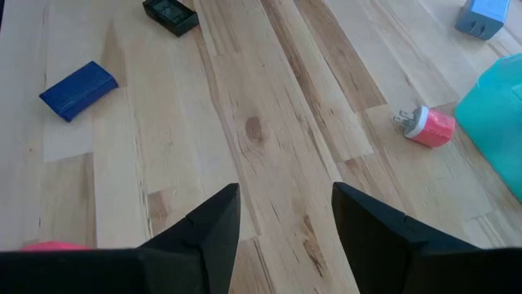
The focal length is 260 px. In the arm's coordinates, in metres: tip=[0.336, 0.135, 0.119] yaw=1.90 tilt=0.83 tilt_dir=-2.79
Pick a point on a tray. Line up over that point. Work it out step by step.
Tray: at (497, 122)
Where the gripper would land: (281, 238)
Error right in the picture ≈ 0.205 m
Error up in the picture ≈ 0.100 m
Picture right, in the arm's axes = (cos(yaw), sin(yaw)) = (cos(1.90), sin(1.90)) = (-0.323, 0.946)
Picture up, in the arm's axes = (-sin(yaw), cos(yaw)) = (-0.946, -0.323)
Move = error right × picture right + error up × picture up = 0.205 × (-0.323, 0.946) + 0.100 × (-0.946, -0.323) = (-0.161, 0.162) m
New position = tip + move = (0.336, 0.135) + (-0.161, 0.162) = (0.175, 0.297) m
Distance to move = √((-0.161)² + 0.162²) = 0.228 m
Lined up before the move (within 0.02 m)? 0.228 ≥ 0.02, so no
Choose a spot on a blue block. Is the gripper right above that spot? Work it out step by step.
Blue block: at (79, 90)
Where the gripper would land: (281, 238)
Error right in the picture ≈ -0.200 m
Error up in the picture ≈ 0.135 m
Picture right, in the arm's axes = (cos(yaw), sin(yaw)) = (cos(1.90), sin(1.90)) = (-0.323, 0.946)
Picture up, in the arm's axes = (-sin(yaw), cos(yaw)) = (-0.946, -0.323)
Move = error right × picture right + error up × picture up = -0.200 × (-0.323, 0.946) + 0.135 × (-0.946, -0.323) = (-0.063, -0.233) m
New position = tip + move = (0.336, 0.135) + (-0.063, -0.233) = (0.273, -0.098) m
Distance to move = √((-0.063)² + (-0.233)²) = 0.241 m
Lined up (within 0.02 m)? 0.241 ≥ 0.02, so no
